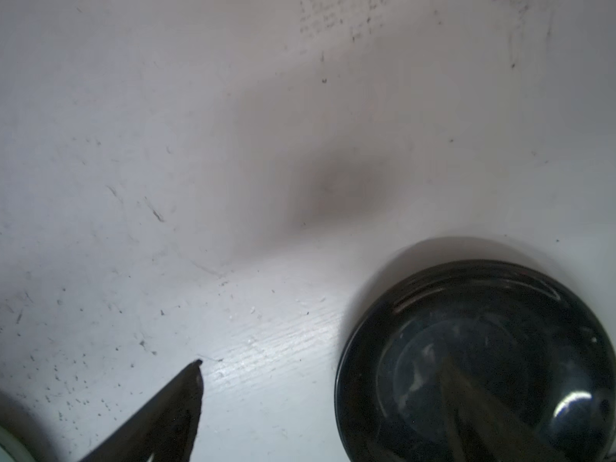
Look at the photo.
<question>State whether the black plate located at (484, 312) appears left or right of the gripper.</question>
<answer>My answer: right.</answer>
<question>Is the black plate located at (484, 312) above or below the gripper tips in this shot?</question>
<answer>In the shot, the black plate located at (484, 312) is above the gripper tips.</answer>
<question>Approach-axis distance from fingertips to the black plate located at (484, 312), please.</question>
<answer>5 cm ahead.</answer>
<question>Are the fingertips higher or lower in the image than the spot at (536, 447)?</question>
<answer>The fingertips are higher in the image.</answer>
